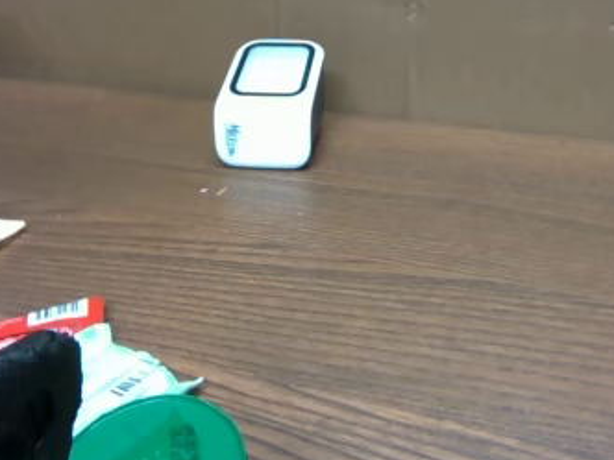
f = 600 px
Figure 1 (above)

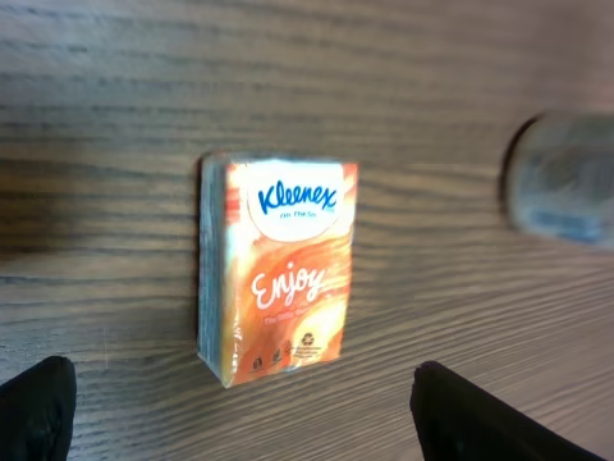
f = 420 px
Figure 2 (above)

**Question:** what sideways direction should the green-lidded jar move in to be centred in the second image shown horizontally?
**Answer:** left

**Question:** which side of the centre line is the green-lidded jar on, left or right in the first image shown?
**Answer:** left

